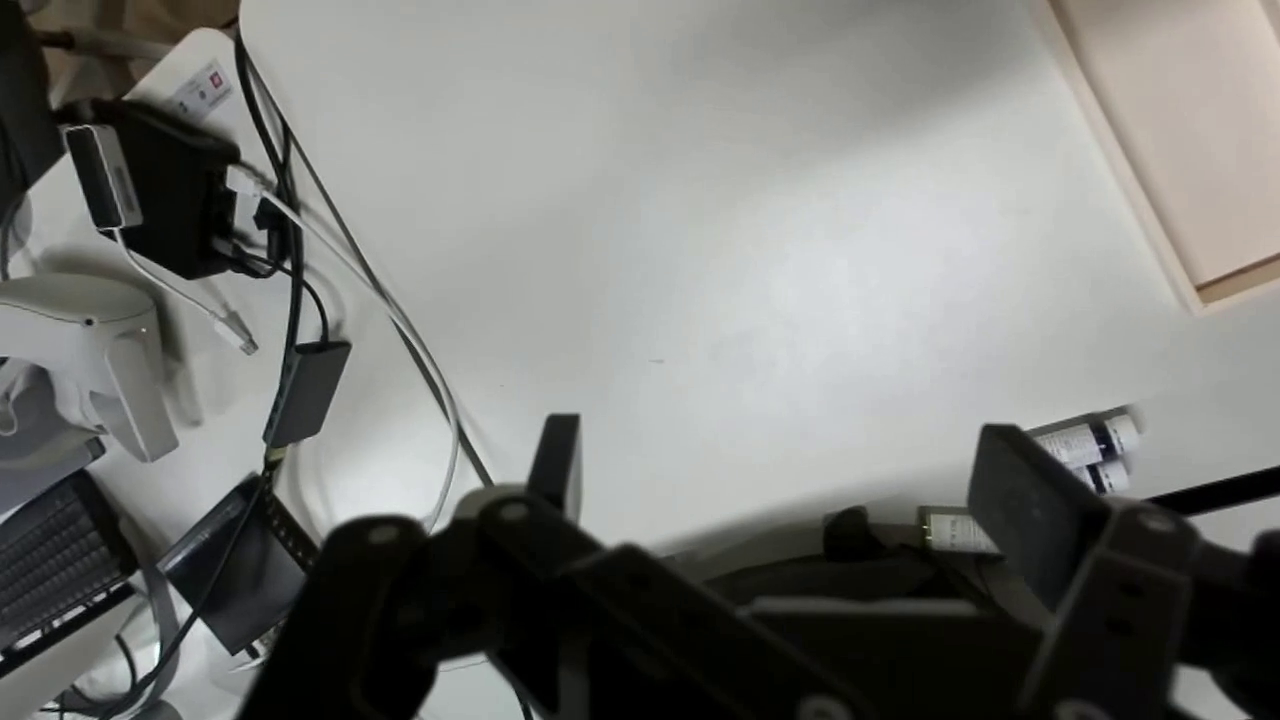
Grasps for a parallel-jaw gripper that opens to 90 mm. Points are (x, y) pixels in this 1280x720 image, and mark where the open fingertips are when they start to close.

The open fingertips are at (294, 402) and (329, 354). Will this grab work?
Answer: No

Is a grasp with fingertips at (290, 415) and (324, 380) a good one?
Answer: No

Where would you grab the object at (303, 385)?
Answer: [[294, 341], [327, 415]]

